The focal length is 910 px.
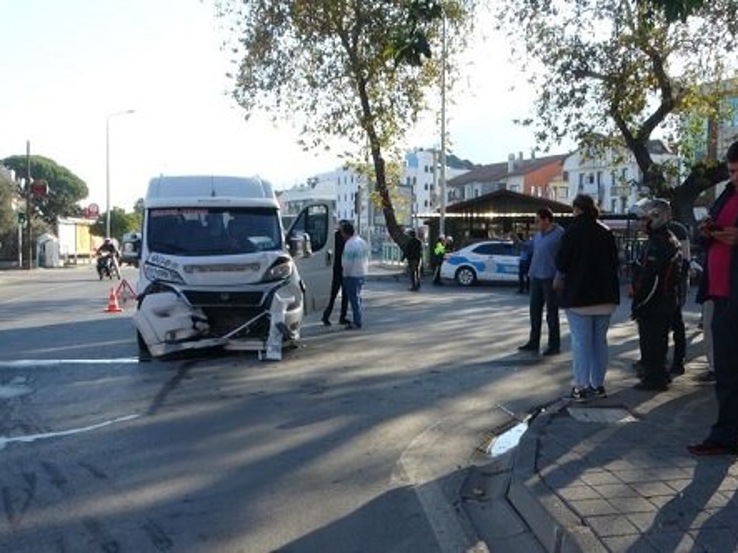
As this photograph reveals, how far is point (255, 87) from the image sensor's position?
3206 centimetres

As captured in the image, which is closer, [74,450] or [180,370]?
[74,450]

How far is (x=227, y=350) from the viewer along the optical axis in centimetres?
1217

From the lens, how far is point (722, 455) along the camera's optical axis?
5.67 metres

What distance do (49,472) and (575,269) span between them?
15.1ft

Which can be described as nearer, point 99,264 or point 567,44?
point 567,44

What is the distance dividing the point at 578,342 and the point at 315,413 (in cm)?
244

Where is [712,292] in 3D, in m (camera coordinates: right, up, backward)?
(2.25, -0.10, -5.85)

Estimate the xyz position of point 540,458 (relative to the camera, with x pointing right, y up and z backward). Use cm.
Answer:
(111, -118, -583)

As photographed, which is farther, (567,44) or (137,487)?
(567,44)

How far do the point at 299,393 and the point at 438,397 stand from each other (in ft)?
4.57

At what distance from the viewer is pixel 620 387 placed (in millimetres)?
8842

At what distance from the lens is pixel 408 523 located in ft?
16.9

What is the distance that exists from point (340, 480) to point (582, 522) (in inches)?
78.1

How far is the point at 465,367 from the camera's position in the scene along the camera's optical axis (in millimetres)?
10780

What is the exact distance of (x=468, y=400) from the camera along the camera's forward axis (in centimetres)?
871

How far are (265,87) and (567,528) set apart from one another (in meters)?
29.0

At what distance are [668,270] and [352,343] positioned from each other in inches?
223

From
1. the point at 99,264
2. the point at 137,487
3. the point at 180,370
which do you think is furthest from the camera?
the point at 99,264

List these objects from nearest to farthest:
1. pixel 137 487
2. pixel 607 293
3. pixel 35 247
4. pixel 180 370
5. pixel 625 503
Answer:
pixel 625 503, pixel 137 487, pixel 607 293, pixel 180 370, pixel 35 247

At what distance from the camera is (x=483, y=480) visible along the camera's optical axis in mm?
5951

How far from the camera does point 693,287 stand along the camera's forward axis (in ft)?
92.5

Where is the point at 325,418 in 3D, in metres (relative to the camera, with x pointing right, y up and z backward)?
(-0.37, -1.23, -7.91)
